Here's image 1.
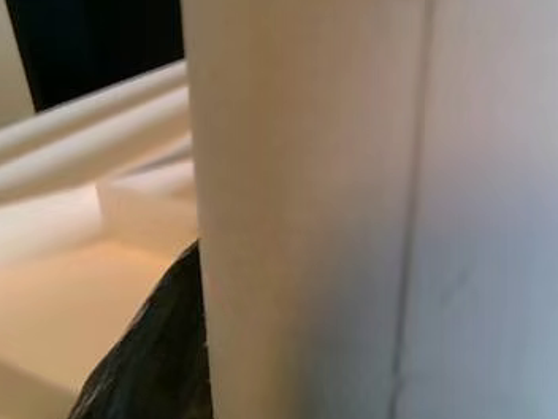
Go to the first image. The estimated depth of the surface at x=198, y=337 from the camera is 7.1 cm.
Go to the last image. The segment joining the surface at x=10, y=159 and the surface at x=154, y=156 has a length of 8.4 cm.
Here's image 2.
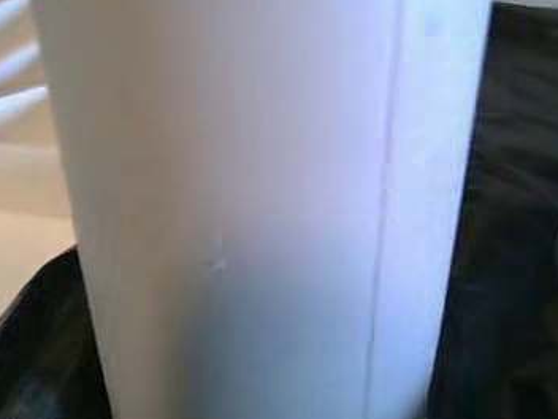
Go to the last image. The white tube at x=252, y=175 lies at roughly 5.0 cm from the camera.
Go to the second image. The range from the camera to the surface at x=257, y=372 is 5.8 cm.
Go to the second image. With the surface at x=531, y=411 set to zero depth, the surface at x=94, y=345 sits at -11.6 cm.
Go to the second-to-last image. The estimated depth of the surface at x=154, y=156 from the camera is 40.7 cm.
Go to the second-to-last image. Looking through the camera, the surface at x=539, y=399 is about 5.2 cm away.
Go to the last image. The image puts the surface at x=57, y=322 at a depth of 7.0 cm.
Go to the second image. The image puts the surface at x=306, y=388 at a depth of 5.9 cm.
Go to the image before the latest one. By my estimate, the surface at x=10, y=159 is 39.4 cm from the camera.
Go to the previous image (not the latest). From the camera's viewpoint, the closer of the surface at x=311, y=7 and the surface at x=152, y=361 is the surface at x=311, y=7.
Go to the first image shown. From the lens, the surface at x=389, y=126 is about 4.7 cm away.
